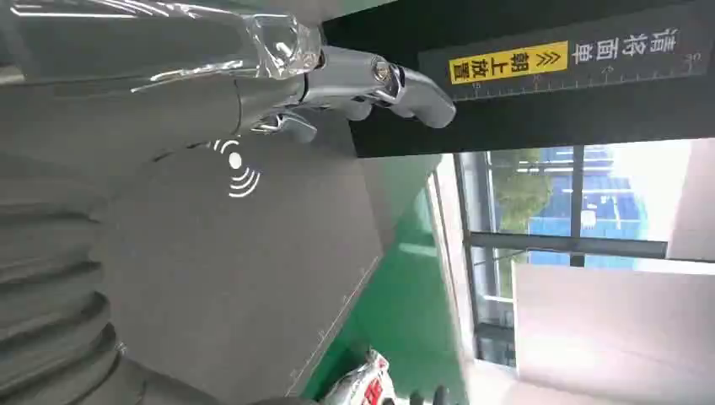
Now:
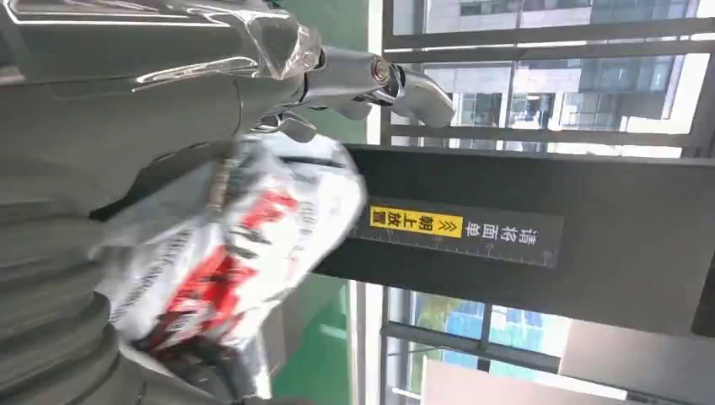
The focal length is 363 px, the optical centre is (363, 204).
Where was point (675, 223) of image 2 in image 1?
out of view
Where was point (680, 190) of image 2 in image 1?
out of view
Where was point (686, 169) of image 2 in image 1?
out of view
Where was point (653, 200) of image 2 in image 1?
out of view
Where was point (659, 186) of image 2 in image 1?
out of view
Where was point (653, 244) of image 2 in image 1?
out of view
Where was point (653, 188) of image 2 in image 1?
out of view
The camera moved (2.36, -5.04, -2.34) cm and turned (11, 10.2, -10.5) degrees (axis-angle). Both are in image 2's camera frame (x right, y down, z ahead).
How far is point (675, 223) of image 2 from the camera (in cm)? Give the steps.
Match in image 1: out of view, so can't triangulate
Depth by eye: about 25.7 cm
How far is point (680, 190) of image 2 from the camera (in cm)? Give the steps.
Match in image 1: out of view, so can't triangulate
Depth by eye: about 25.3 cm
